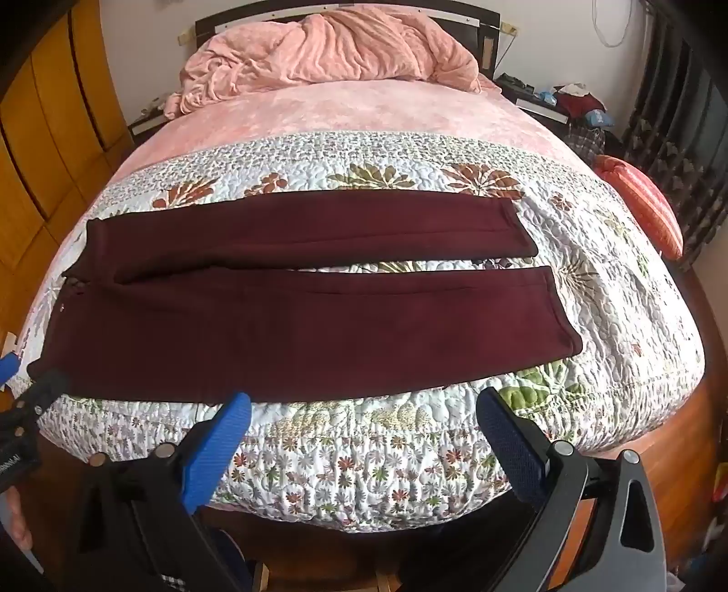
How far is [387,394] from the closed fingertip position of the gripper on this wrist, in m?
0.12

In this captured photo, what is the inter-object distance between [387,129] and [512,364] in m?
0.62

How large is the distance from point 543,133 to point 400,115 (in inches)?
24.10

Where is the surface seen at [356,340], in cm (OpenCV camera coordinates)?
(-0.7, 2.8, 25.7)

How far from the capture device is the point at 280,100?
2.546ft

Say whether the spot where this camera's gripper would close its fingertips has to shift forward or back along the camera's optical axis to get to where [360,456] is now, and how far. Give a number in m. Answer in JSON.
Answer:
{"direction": "forward", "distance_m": 0.100}

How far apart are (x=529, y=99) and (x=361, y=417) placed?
2.05 meters

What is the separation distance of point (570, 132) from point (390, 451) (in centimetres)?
241.0

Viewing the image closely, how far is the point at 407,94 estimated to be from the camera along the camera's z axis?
815 millimetres

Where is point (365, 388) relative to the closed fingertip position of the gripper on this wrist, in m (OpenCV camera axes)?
(0.000, 0.032, 0.110)

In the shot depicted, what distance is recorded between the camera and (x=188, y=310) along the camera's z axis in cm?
26.4

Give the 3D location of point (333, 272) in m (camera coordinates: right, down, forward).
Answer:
(-0.032, -0.041, 0.297)

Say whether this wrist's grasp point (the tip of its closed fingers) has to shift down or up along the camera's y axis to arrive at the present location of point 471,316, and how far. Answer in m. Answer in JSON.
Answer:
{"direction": "up", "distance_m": 0.030}

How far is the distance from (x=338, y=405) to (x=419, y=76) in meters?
1.45

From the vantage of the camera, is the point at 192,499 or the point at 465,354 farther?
the point at 465,354

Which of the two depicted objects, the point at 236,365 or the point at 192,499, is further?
the point at 236,365

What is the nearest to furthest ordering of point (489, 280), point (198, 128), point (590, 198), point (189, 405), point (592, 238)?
point (189, 405)
point (489, 280)
point (592, 238)
point (590, 198)
point (198, 128)

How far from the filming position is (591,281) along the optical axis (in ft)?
1.09

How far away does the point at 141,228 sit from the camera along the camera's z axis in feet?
1.11

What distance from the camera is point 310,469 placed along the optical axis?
220 mm

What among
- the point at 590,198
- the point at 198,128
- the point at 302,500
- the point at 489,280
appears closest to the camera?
the point at 302,500

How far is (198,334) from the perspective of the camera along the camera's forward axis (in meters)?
0.25

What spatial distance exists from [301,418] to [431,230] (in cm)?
26.0

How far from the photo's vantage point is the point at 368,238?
30.7 centimetres

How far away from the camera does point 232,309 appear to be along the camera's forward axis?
0.875 feet

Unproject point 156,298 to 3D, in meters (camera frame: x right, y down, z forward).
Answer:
(-0.253, -0.015, 0.271)
